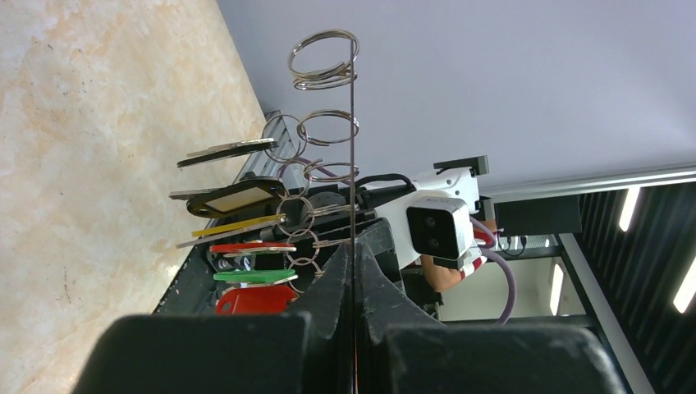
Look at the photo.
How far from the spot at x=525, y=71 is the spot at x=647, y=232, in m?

~3.41 meters

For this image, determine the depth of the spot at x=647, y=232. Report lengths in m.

~3.13 meters

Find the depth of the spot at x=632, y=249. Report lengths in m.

~3.39 meters

